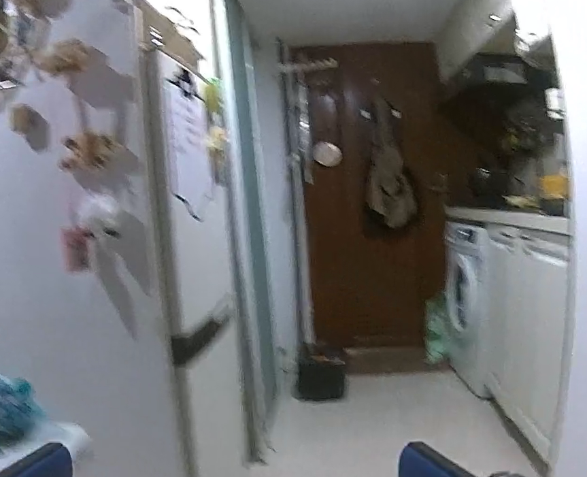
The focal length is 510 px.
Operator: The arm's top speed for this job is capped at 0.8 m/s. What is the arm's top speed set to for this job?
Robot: 0.8 m/s
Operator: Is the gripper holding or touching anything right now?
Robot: No, the gripper doesn't appear to be holding or touching anything.
Operator: Measure how far the black bin seen at [321, 372] and the washing machine seen at [467, 292] are from each other. Answer in m.
Robot: 0.85
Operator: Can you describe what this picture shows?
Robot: It shows a slightly blurry view of a narrow kitchen passage with white cabinets and a front-loading washer on the right, a brown door at the far end, and small decorations hanging on the left.
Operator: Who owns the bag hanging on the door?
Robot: I can't tell from the photo who owns it.
